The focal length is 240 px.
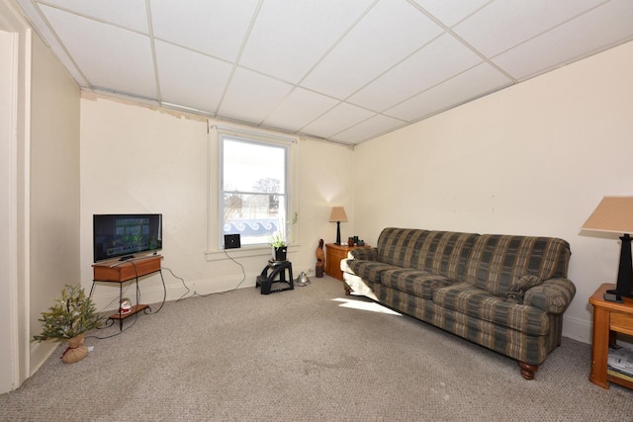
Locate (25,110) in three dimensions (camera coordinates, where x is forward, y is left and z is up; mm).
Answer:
(1719, 2079, 720)

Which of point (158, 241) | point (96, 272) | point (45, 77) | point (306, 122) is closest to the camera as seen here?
point (45, 77)

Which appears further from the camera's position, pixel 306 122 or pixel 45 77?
pixel 306 122

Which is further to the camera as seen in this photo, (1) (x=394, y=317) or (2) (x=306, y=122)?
(2) (x=306, y=122)

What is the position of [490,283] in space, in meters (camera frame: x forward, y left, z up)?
(2.40, -1.73, -0.72)

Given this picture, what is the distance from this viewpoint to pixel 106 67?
2.35 metres

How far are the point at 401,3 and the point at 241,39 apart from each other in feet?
4.01

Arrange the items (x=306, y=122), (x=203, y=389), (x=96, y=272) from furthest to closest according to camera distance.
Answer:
(x=306, y=122)
(x=96, y=272)
(x=203, y=389)

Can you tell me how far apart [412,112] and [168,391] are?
3.85 m

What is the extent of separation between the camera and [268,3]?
1627 mm

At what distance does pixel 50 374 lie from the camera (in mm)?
1767

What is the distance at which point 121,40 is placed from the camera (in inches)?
77.4

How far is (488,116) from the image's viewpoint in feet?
9.32

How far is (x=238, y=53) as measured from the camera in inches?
84.0

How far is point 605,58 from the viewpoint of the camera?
2098 millimetres

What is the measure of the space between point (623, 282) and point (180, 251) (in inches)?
170

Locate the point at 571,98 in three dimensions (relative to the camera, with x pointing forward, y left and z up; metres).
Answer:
(2.28, -2.41, 1.07)

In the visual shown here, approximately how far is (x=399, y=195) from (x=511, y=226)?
5.13 feet

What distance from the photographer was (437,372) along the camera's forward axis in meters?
1.81

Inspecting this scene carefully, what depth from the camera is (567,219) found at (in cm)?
229

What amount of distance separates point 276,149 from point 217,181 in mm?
1130

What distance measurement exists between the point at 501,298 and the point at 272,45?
9.41 feet

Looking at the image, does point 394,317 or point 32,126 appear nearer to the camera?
point 32,126
